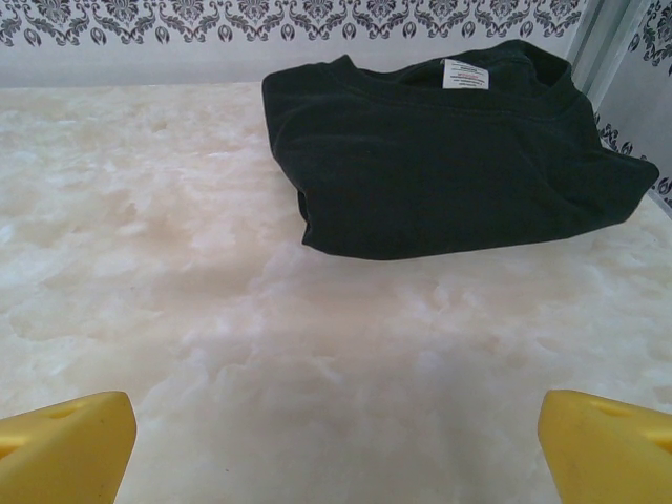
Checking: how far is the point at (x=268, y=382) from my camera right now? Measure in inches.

7.6 inches

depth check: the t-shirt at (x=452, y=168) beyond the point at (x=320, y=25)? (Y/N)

N

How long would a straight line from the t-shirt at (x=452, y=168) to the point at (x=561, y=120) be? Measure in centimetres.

9.8 centimetres

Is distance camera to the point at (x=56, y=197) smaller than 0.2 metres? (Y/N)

N

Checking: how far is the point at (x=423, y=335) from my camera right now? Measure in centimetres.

21.1 centimetres

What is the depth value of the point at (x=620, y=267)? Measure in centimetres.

24.6 centimetres

